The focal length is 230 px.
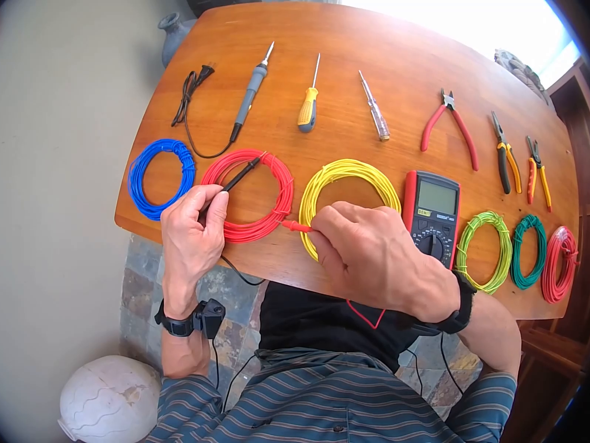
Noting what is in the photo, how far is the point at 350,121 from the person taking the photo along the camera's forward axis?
309 mm

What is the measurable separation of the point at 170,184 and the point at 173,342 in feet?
0.842

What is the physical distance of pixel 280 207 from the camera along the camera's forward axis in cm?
29.3

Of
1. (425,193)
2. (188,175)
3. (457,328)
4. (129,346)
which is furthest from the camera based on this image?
(129,346)

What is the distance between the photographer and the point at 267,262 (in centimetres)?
31.1

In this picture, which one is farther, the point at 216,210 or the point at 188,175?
the point at 188,175

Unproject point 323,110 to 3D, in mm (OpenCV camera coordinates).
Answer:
(46, -167, 312)

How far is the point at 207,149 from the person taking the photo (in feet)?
1.067

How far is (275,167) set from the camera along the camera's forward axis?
11.66 inches

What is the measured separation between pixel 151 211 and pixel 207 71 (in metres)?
0.273

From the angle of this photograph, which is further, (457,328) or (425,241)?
(425,241)

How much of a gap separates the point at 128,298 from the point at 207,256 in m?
1.332

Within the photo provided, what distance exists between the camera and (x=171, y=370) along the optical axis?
0.848ft

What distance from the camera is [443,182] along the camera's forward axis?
0.844 ft

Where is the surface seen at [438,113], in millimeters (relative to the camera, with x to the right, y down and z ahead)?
(239, -172, 283)

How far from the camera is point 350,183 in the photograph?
11.92 inches

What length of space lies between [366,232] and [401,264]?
0.045 metres

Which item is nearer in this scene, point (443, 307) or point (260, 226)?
point (443, 307)

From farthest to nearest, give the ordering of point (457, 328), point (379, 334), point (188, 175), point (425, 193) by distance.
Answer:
point (379, 334) > point (188, 175) > point (425, 193) > point (457, 328)

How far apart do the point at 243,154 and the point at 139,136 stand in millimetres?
250

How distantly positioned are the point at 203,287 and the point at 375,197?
3.324 ft

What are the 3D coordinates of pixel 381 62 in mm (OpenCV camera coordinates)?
(162, -282, 308)

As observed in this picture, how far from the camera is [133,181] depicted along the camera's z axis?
1.061 feet
